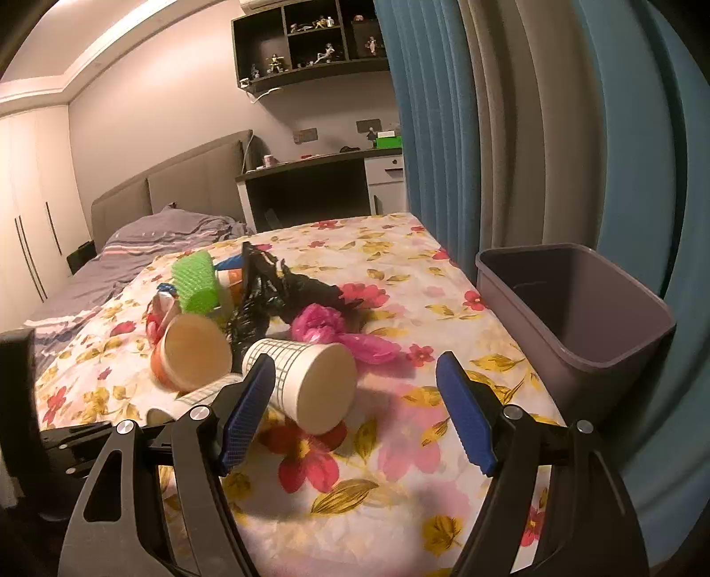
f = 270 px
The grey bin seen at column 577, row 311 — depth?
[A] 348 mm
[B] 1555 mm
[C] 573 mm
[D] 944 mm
A
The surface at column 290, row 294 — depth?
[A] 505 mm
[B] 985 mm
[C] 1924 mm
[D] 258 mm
D
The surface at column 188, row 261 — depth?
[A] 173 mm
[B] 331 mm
B
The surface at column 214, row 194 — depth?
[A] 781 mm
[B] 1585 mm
B
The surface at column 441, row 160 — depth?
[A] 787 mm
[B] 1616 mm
A
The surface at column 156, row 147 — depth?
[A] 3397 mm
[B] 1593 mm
B
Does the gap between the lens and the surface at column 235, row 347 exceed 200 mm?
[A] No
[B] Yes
B
